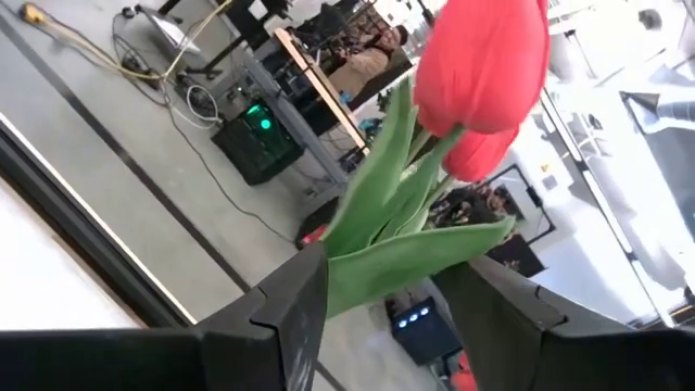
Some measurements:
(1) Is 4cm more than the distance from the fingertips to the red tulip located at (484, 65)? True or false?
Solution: False
